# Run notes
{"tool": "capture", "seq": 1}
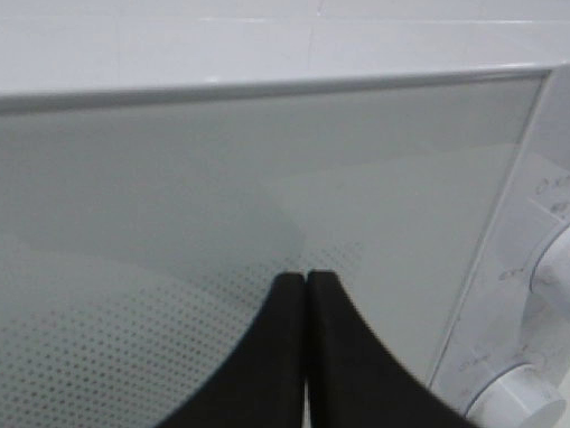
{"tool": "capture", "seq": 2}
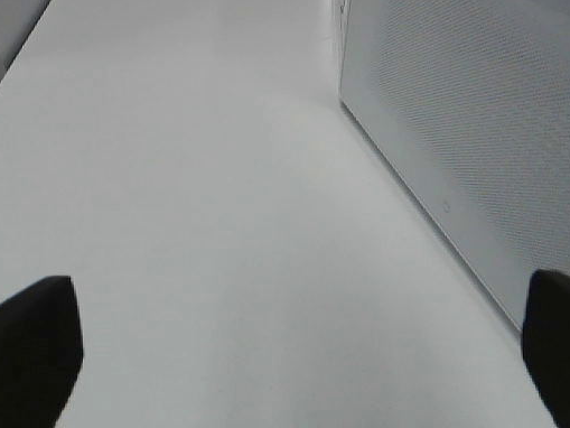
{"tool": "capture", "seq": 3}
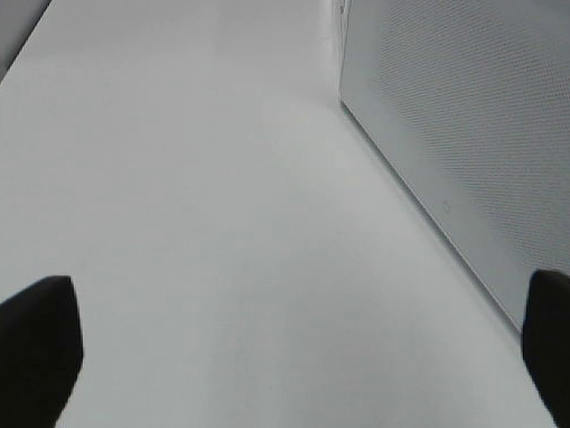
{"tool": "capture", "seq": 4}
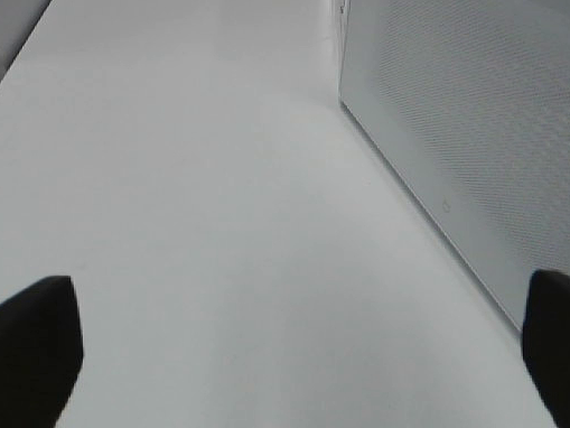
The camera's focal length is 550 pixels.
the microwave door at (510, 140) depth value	33 cm
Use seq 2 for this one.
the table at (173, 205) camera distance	45 cm
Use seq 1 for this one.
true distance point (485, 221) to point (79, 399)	11 cm
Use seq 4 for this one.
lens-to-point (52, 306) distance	11 cm
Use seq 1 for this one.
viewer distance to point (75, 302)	10 cm
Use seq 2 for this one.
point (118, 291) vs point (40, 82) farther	point (40, 82)
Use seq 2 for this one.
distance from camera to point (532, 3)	28 cm
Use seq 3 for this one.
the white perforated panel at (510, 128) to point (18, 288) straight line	35 cm
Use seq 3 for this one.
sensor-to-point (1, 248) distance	43 cm
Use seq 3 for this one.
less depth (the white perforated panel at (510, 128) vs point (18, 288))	the white perforated panel at (510, 128)
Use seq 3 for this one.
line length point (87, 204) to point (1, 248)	7 cm
